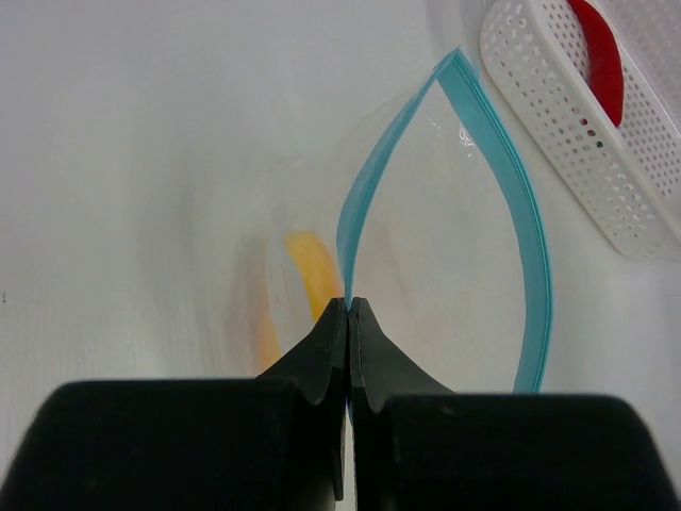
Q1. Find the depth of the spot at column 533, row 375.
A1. 36.8 centimeters

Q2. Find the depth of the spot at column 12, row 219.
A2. 24.2 centimeters

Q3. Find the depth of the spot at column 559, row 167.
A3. 39.4 centimeters

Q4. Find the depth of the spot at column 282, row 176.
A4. 30.6 centimeters

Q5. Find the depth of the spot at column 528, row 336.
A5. 37.4 centimeters

